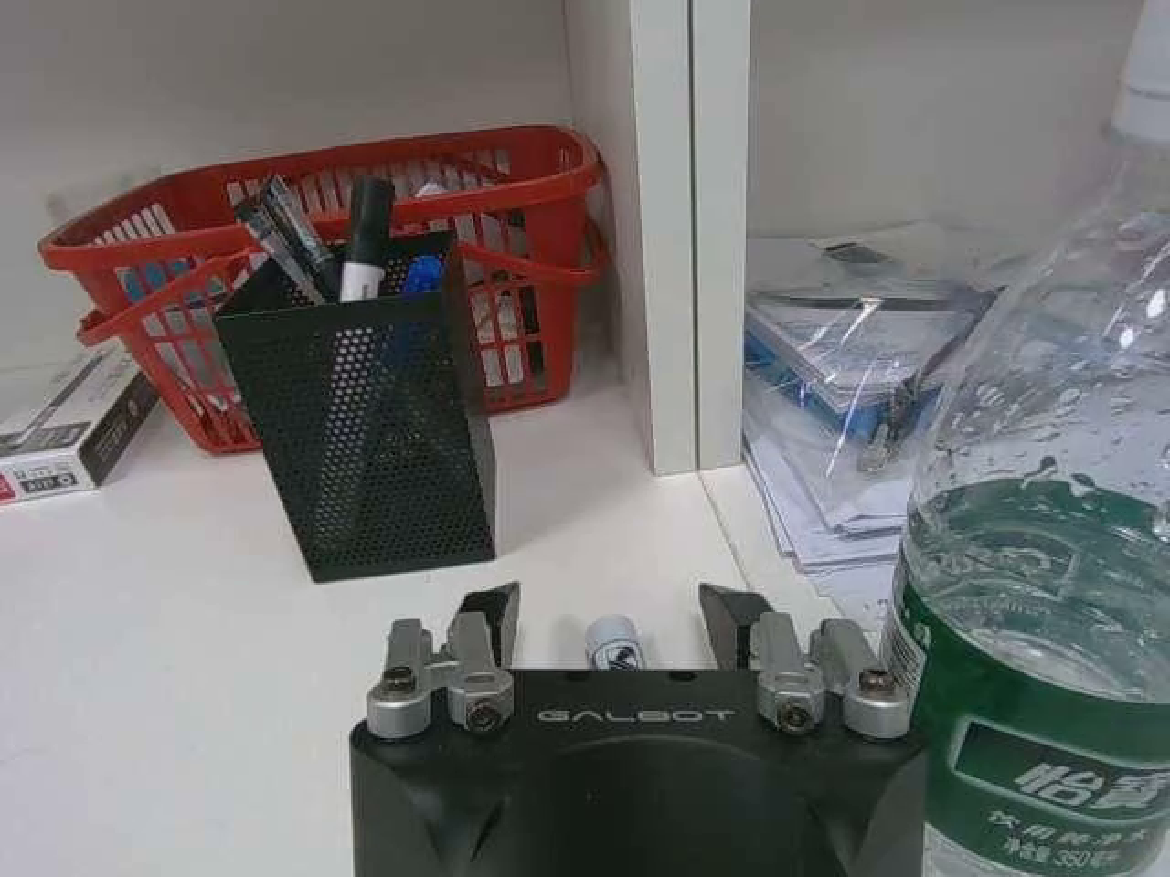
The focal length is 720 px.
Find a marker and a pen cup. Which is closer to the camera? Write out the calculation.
Marker: at (611, 642), depth ≈ 21.5 cm
Pen cup: at (375, 417), depth ≈ 23.8 cm
Comparison: 21.5 < 23.8
Answer: marker
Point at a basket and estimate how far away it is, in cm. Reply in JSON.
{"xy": [521, 192], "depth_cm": 29.6}
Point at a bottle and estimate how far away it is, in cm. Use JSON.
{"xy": [1042, 603], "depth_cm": 11.2}
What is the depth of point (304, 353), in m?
0.224
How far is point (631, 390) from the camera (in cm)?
35.2
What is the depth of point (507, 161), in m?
0.447
